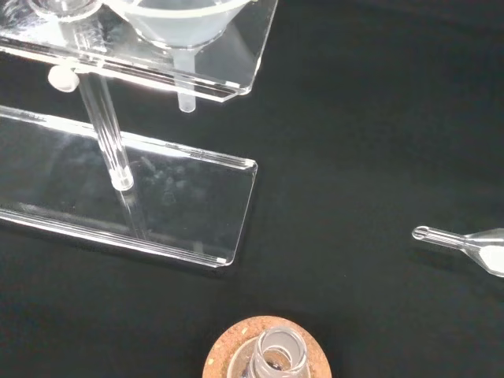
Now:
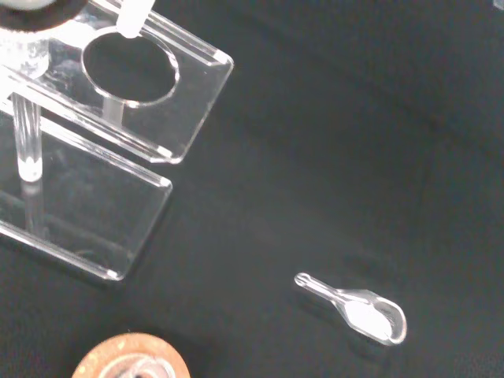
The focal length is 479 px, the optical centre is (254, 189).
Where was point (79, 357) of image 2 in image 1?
[206, 350]
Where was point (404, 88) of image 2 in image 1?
[483, 14]
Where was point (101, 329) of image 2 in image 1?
[221, 317]
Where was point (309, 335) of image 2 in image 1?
[445, 290]
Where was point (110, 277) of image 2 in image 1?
[220, 264]
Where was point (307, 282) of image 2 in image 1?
[427, 234]
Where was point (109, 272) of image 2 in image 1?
[218, 260]
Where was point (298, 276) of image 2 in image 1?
[416, 230]
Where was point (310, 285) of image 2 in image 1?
[431, 237]
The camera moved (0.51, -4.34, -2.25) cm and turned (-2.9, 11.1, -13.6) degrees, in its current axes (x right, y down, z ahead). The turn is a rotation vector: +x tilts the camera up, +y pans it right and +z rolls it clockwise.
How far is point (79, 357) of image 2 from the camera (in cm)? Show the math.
Match in image 1: (206, 350)
Lens distortion: small
Without the rotation = (206, 350) rotated by (2.9, -11.1, 13.6) degrees = (76, 303)
Shift in y = 303 - 357 = -54 px
Pixels from centre = 303 - 189 = 114 px
Depth = (focal length * move down - pixels from centre * move ahead) / shift = (479 * (-4.34) - 114 * (-2.25)) / (-54) = (-2078.86 - (-256.5)) / (-54) = -1822.36 / (-54) = 33.7 cm
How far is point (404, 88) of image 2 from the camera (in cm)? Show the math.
Match in image 1: (483, 14)
Lens distortion: small
Without the rotation = (483, 14) rotated by (2.9, -11.1, 13.6) degrees = (415, 46)
Shift in y = 46 - 88 = -42 px
Pixels from centre = 46 - 189 = -143 px
Depth = (focal length * move down - pixels from centre * move ahead) / shift = (479 * (-4.34) - (-143) * (-2.25)) / (-42) = (-2078.86 - 321.75) / (-42) = -2400.61 / (-42) = 57.2 cm
